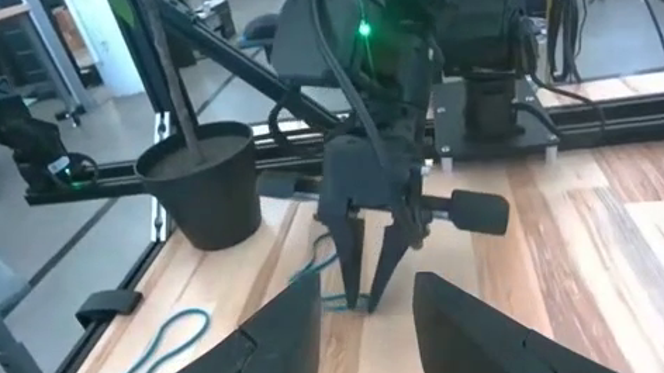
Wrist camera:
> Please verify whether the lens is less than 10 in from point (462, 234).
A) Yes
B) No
B) No
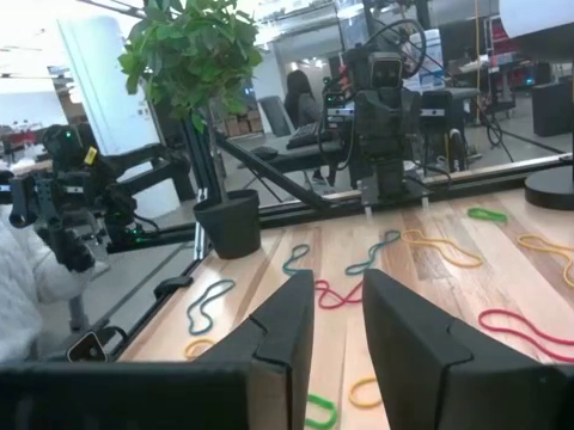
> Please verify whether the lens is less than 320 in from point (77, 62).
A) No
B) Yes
B) Yes
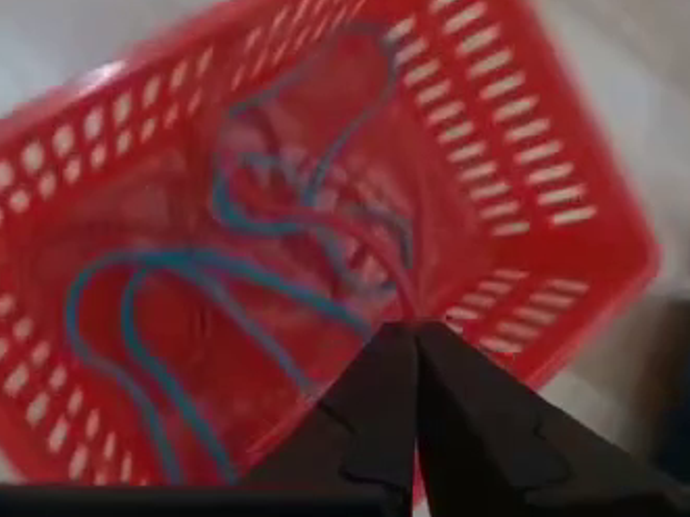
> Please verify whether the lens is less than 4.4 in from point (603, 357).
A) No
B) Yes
A) No
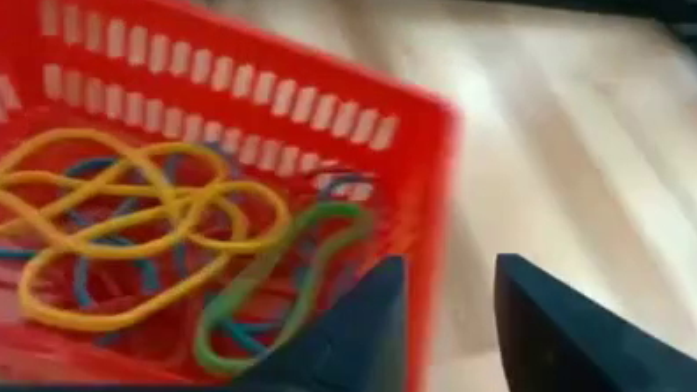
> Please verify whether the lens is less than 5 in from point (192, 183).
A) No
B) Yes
A) No
